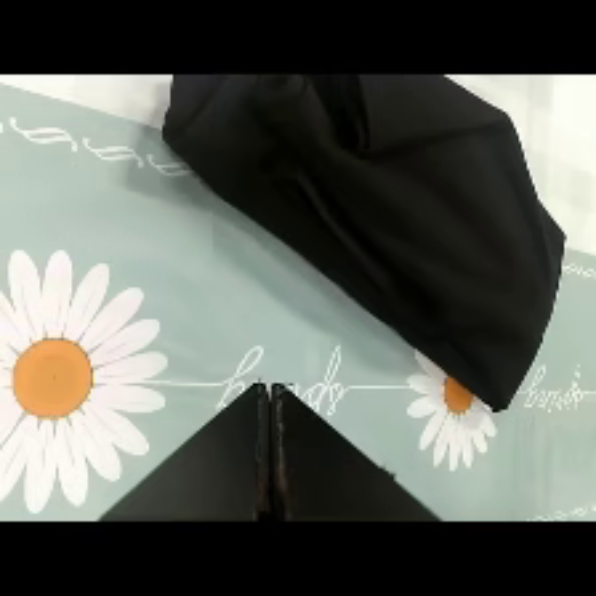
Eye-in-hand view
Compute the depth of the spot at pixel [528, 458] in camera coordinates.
548 millimeters
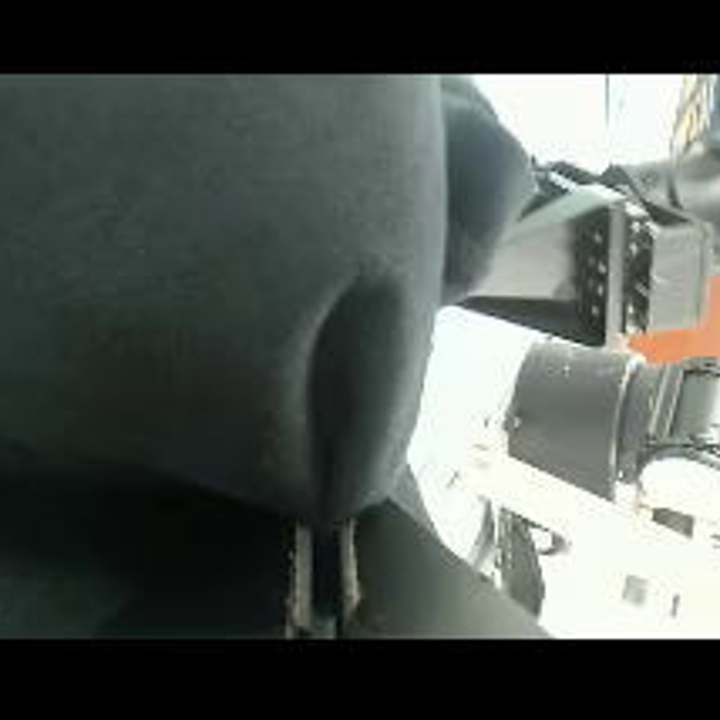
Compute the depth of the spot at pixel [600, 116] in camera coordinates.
706 millimeters
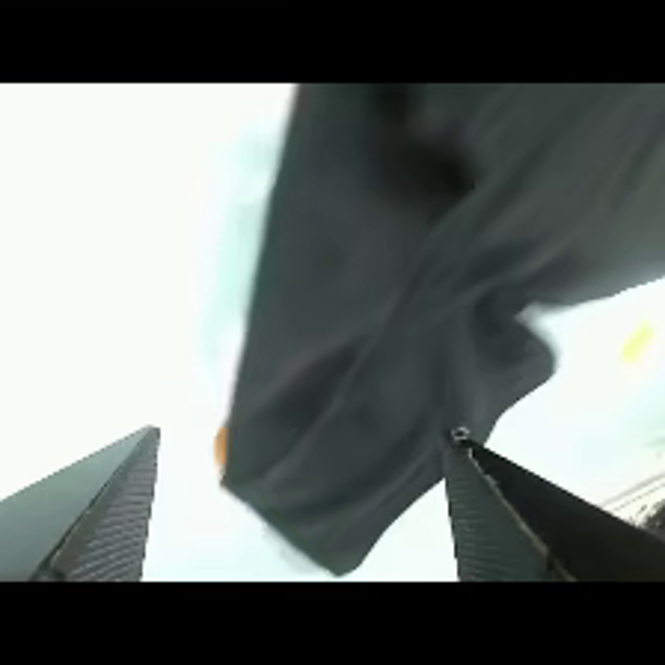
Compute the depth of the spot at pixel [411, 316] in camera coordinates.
327 millimeters
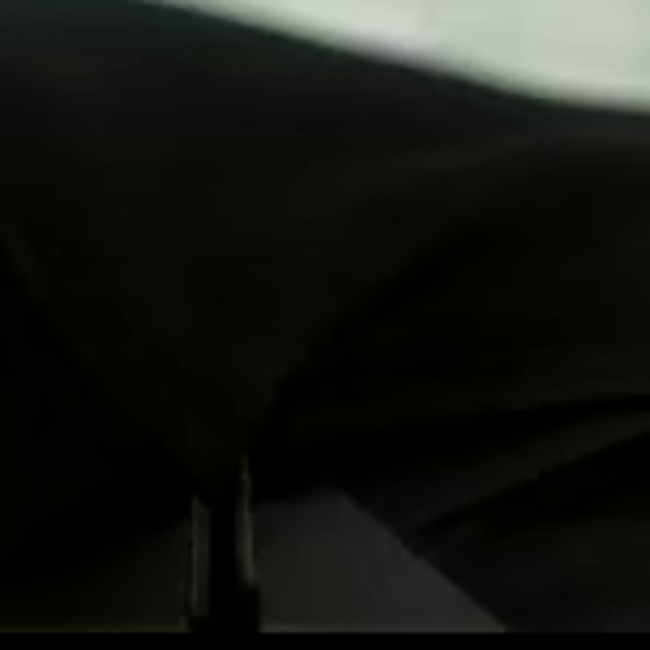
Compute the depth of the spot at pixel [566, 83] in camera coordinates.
316 millimeters
